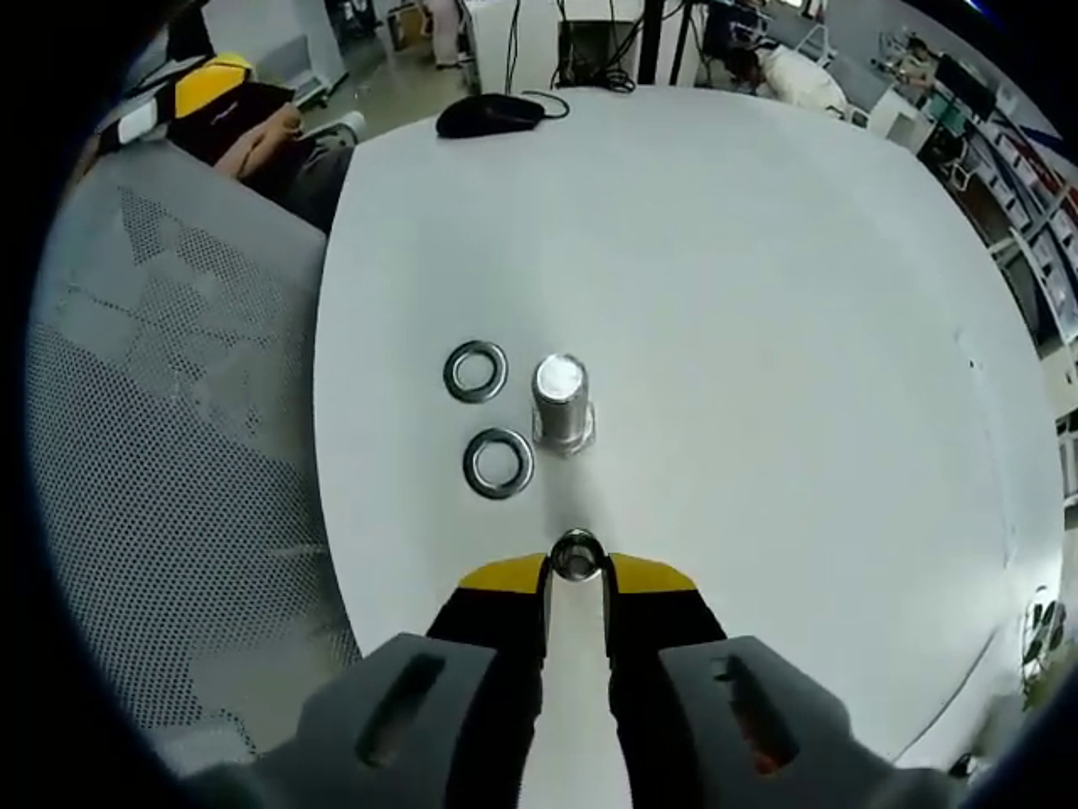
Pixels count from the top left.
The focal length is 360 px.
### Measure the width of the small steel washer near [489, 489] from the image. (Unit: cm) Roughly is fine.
4

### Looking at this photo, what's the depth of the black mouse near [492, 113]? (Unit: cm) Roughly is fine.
26

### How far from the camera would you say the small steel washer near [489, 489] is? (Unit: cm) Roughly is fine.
17

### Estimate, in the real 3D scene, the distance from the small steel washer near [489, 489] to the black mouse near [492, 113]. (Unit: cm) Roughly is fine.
34

